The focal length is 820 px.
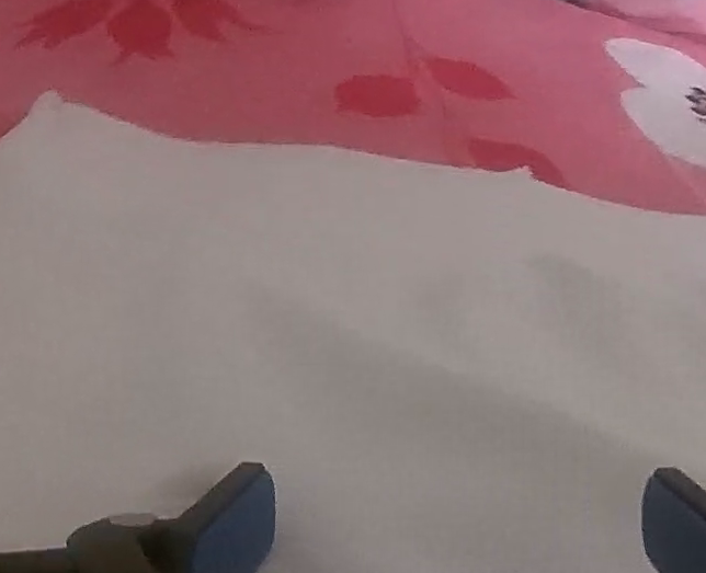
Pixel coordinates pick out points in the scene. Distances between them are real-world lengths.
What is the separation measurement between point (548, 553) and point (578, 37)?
43.7 centimetres

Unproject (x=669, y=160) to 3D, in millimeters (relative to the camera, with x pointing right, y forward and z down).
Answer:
(170, 415, -69)

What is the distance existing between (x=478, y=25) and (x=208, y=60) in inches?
7.64

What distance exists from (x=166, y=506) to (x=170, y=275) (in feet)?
0.24

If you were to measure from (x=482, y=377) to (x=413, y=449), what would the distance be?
0.03 m

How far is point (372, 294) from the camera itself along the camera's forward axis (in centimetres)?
22.4

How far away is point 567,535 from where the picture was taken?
0.566ft

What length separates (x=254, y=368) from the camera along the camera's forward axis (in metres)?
0.19

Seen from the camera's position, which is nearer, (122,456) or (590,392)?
(122,456)

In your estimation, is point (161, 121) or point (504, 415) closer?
point (504, 415)

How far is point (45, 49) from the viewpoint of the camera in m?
0.36

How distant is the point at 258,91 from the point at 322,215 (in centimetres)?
13.1

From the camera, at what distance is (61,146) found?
24.5cm

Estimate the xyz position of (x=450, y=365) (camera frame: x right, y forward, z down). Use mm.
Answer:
(25, 207, 20)

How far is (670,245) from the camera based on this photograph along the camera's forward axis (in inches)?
11.49

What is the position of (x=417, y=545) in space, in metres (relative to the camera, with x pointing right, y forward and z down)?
(0.012, 0.162, 0.053)

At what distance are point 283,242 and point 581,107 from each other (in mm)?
267

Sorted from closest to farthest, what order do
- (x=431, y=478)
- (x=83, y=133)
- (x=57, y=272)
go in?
(x=431, y=478) → (x=57, y=272) → (x=83, y=133)

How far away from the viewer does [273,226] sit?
0.24 m

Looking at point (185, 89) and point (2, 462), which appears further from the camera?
point (185, 89)

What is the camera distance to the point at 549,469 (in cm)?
18.7

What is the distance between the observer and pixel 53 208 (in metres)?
0.22

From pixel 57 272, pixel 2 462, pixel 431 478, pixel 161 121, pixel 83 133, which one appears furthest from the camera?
pixel 161 121
